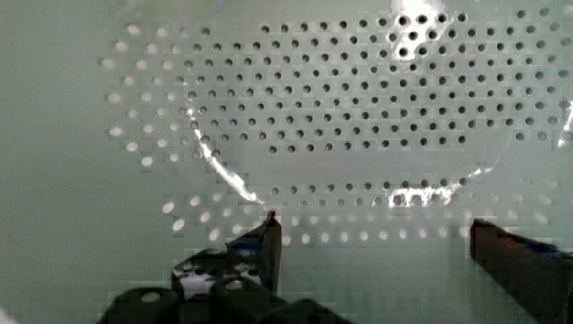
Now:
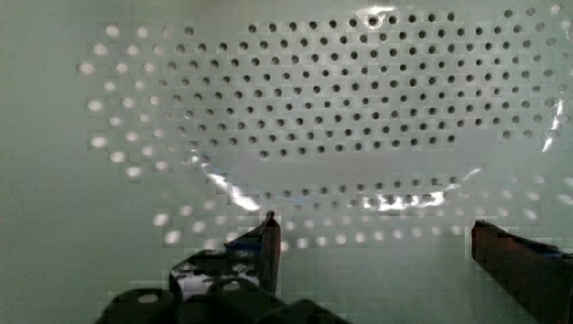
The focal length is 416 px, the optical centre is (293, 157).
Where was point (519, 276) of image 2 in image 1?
on the gripper
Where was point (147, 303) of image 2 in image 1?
on the gripper
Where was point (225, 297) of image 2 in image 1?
on the gripper
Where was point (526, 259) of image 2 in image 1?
on the gripper
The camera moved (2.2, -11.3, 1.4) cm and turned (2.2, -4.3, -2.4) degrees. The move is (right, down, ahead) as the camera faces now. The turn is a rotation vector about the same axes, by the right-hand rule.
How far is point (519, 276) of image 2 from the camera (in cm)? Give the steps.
Match in image 1: it moves with the camera, so can't triangulate
Estimated depth ≈ 13.9 cm
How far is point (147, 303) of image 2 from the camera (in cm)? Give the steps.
Match in image 1: it moves with the camera, so can't triangulate
Estimated depth ≈ 9.5 cm
